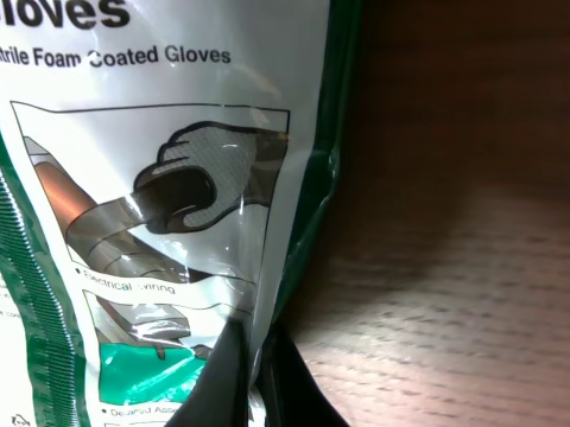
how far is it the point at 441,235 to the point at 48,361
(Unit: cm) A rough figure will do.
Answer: ~12 cm
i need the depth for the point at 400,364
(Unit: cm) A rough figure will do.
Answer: ~9 cm
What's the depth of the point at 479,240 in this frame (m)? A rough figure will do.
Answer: ~0.08 m
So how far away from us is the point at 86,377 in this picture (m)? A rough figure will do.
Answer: ~0.12 m
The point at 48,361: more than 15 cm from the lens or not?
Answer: no
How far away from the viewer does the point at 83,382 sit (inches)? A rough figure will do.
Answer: ~5 in
